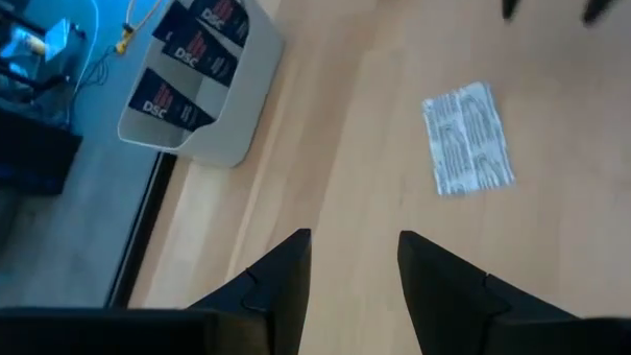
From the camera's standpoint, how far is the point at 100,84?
2.52 m

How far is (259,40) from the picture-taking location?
37.3cm

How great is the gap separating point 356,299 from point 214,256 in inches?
6.85

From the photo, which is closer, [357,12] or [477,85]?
[477,85]

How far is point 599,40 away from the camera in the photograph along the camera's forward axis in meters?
0.25

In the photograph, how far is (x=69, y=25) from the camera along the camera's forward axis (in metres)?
2.87

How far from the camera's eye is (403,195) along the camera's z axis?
0.29 metres

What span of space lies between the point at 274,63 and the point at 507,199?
29.1 centimetres

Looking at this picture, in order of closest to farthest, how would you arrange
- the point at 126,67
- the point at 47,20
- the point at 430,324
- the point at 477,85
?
1. the point at 430,324
2. the point at 477,85
3. the point at 126,67
4. the point at 47,20

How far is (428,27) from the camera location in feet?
1.06

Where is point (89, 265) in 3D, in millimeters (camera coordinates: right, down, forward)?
(-1313, 512, 1961)

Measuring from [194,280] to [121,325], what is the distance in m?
0.38

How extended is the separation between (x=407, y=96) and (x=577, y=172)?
0.481 ft

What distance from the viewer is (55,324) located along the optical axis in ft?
0.12

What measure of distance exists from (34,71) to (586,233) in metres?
3.85

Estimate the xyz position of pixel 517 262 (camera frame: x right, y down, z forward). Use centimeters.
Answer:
(14.3, 6.0, 23.2)

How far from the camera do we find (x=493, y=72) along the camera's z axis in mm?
279

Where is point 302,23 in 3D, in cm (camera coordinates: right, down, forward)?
(-1.5, -18.5, 41.0)

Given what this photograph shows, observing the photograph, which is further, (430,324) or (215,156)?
(215,156)

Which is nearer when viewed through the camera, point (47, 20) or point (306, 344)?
point (306, 344)

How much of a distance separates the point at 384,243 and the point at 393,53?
0.19 meters

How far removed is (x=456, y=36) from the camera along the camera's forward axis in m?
0.30

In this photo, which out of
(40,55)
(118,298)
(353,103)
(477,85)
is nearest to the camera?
(477,85)
